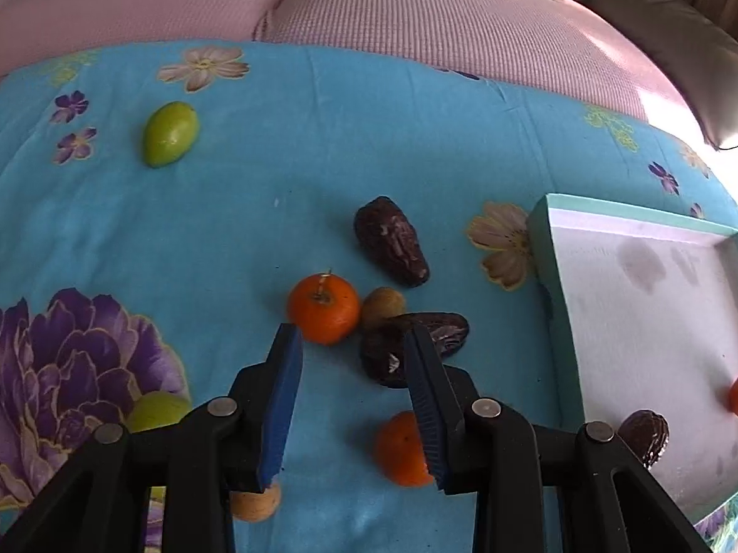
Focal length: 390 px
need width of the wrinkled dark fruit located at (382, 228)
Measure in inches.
1.2 inches
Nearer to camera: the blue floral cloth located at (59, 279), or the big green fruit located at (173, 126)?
the blue floral cloth
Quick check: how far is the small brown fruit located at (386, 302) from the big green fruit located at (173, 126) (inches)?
7.3 inches
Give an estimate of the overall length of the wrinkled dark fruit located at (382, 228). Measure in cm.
5.3 centimeters
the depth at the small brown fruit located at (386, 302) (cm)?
19.2 centimeters
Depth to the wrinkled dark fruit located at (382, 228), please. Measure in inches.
8.2 inches
